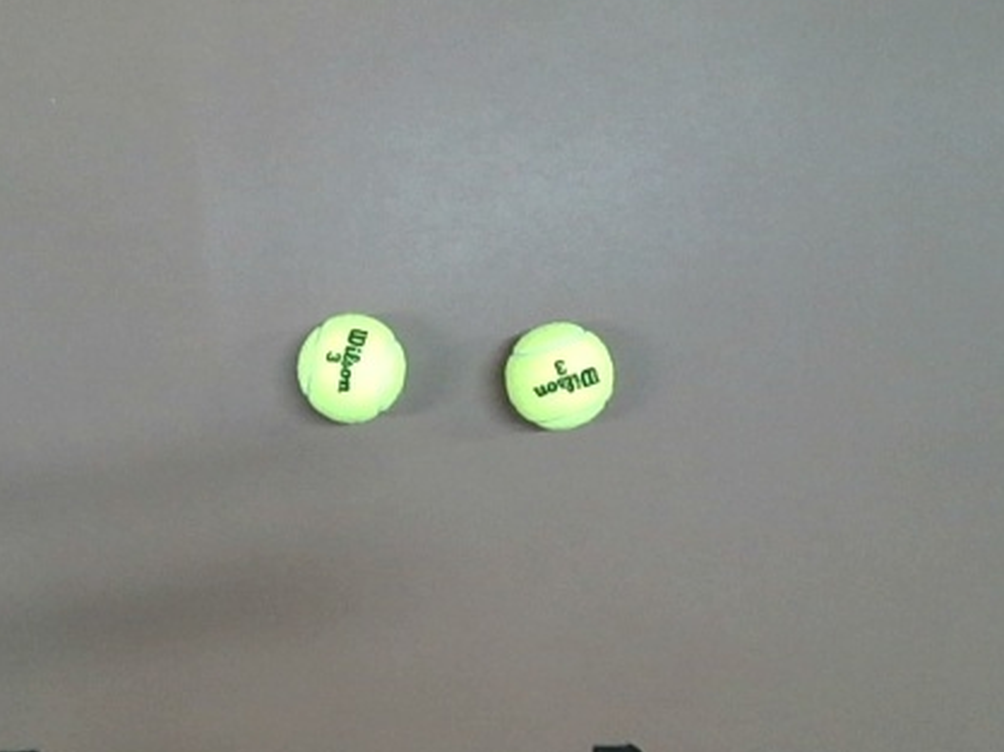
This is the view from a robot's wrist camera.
the tennis ball near (351, 356) span across ... 0.066 m.
